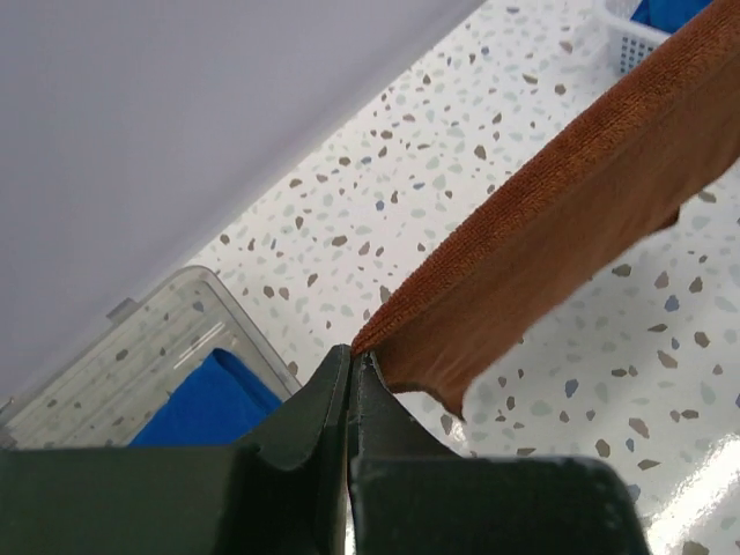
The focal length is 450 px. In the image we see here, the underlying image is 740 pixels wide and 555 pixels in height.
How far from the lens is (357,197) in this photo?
0.611 m

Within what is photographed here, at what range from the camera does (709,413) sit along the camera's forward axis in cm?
40.8

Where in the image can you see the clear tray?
[174,312]

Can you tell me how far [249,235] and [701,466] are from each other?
57.1cm

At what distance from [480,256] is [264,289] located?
1.598 feet

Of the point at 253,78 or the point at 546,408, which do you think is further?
the point at 253,78

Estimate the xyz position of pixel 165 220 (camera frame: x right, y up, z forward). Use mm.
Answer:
(-293, 85, 622)

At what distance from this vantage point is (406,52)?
702mm

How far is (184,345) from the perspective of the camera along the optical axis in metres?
0.583

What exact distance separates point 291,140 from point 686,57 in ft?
2.000

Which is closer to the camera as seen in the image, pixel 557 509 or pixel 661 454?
pixel 557 509

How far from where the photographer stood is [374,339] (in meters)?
0.138

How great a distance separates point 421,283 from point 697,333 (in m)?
0.429

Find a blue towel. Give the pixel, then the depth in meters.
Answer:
(208, 405), 0.511 meters

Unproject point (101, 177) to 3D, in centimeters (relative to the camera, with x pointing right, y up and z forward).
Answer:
(-32.7, 12.3, 52.9)

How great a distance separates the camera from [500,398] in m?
0.459

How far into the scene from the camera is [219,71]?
1.772 ft

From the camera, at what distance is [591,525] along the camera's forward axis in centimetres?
3.0
